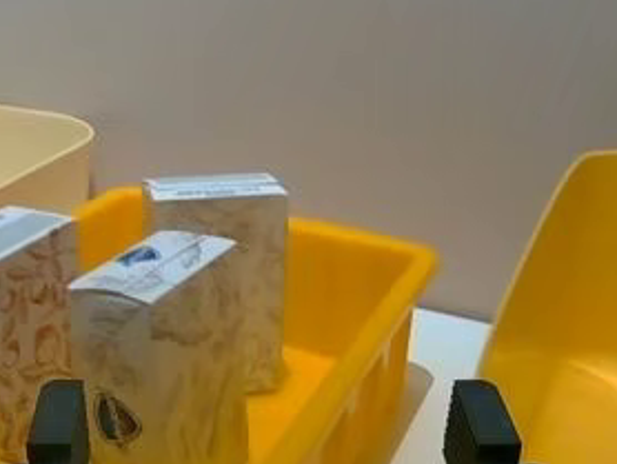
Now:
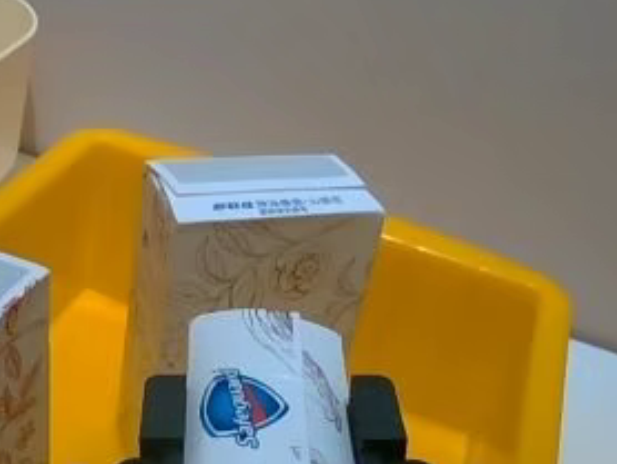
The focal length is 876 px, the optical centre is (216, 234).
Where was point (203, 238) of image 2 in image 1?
[171, 212]
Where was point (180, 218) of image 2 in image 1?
[156, 199]
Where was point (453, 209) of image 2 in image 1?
[396, 236]
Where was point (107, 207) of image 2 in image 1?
[136, 238]
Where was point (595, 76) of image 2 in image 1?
[470, 124]
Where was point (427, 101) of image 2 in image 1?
[362, 157]
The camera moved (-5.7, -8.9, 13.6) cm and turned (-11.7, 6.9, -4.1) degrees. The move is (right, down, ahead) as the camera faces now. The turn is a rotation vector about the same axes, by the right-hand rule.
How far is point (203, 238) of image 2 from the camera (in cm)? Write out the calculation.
Same point in image 1: (171, 212)
Lens distortion: small
With the camera's turn undone = (171, 212) rotated by (11.7, -6.9, 4.1) degrees = (69, 21)
Parallax in y = 21 - 238 = -217 px
Pixels from centre = 21 - 234 = -213 px
Depth = (focal length * move down - pixels from centre * move ahead) / parallax = (876 * (-8.9) - (-213) * 13.6) / (-217) = (-7796.4 - (-2896.8)) / (-217) = -4899.6 / (-217) = 22.6 cm
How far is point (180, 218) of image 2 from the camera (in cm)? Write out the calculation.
Same point in image 1: (156, 199)
Lens distortion: small
With the camera's turn undone = (156, 199) rotated by (11.7, -6.9, 4.1) degrees = (54, 5)
Parallax in y = 5 - 218 = -213 px
Pixels from centre = 5 - 234 = -229 px
Depth = (focal length * move down - pixels from centre * move ahead) / parallax = (876 * (-8.9) - (-229) * 13.6) / (-213) = (-7796.4 - (-3114.4)) / (-213) = -4682 / (-213) = 22.0 cm
